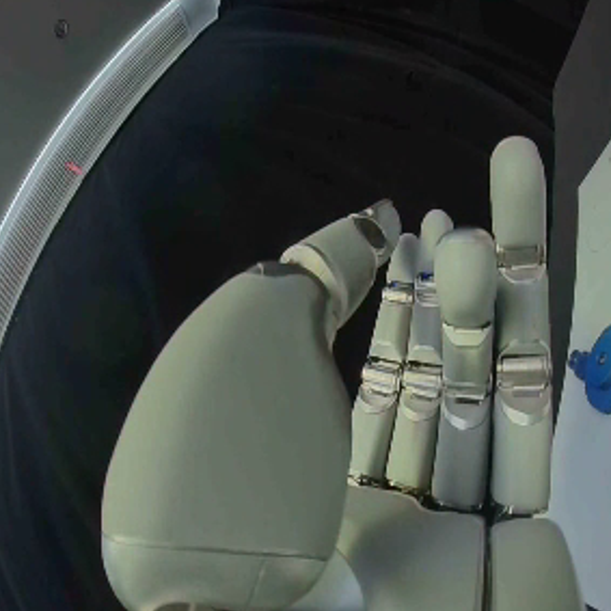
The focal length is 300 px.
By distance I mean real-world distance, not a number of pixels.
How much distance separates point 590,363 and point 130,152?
1387mm

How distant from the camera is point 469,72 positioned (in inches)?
30.45

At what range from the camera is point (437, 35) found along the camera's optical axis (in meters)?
0.843

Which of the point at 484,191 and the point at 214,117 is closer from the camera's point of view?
the point at 484,191

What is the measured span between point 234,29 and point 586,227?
142.6cm

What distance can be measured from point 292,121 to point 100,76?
947 mm

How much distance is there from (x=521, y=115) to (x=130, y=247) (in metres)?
1.315

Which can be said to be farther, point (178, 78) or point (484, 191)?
point (178, 78)

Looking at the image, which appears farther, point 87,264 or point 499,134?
point 87,264

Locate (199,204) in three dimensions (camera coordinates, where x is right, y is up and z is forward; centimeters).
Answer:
(-32.5, 24.8, 85.0)

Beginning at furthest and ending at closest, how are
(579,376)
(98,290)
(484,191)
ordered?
(98,290) → (484,191) → (579,376)

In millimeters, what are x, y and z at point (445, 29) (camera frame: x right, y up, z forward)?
(518, 857, 851)

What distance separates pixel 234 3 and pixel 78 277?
1249 mm

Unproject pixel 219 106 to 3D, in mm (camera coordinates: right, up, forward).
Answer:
(-320, 576, 955)

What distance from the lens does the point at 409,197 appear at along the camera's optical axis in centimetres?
70.1

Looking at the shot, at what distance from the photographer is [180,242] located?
0.830 meters

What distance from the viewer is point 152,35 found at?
105.3 centimetres

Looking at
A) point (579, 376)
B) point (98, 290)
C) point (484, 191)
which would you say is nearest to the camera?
point (579, 376)

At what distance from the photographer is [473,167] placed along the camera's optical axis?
0.683m

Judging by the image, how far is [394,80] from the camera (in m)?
0.816

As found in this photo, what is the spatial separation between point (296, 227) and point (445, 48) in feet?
2.544

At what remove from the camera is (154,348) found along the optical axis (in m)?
0.753

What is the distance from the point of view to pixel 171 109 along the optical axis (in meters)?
1.030
